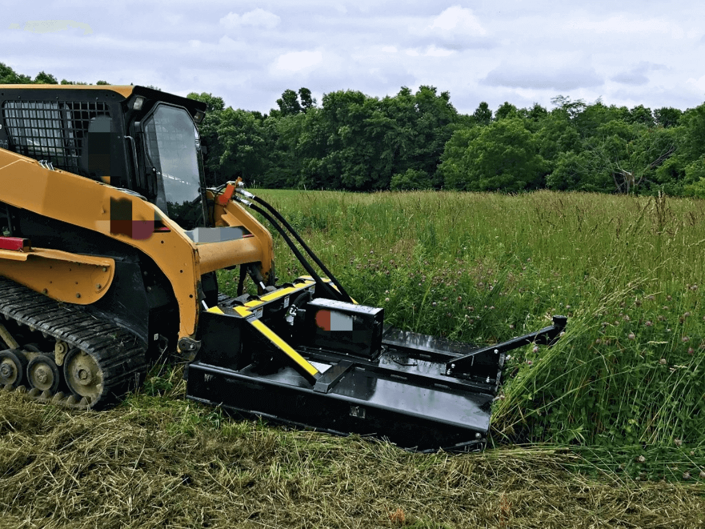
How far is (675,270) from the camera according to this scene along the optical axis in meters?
4.04

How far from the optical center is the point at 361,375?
3490 millimetres

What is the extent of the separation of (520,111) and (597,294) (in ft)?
152

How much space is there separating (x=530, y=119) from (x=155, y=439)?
137 feet

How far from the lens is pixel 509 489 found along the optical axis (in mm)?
2777

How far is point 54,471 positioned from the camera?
2795 millimetres

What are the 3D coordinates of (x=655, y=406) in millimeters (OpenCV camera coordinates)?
(1863, 871, 3287)

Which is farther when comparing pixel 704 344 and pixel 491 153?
pixel 491 153

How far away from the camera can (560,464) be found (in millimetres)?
2996

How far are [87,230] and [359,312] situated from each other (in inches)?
81.1

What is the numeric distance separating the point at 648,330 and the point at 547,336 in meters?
0.69

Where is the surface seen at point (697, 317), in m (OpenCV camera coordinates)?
(2.27, 0.35, 3.53)

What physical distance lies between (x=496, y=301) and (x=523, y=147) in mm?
29494

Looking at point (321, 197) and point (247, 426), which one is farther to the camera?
point (321, 197)

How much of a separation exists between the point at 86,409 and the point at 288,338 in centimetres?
145

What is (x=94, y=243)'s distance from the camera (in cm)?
386

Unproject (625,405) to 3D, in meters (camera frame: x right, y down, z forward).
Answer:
(1.65, 0.85, 3.24)

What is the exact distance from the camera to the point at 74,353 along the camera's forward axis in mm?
3654

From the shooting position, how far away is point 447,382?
11.1 ft

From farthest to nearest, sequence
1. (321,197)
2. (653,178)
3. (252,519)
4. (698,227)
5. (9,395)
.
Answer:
(653,178) → (321,197) → (698,227) → (9,395) → (252,519)

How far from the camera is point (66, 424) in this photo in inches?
128

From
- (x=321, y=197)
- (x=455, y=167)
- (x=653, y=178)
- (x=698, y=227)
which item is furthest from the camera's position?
(x=455, y=167)

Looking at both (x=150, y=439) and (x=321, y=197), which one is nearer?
(x=150, y=439)
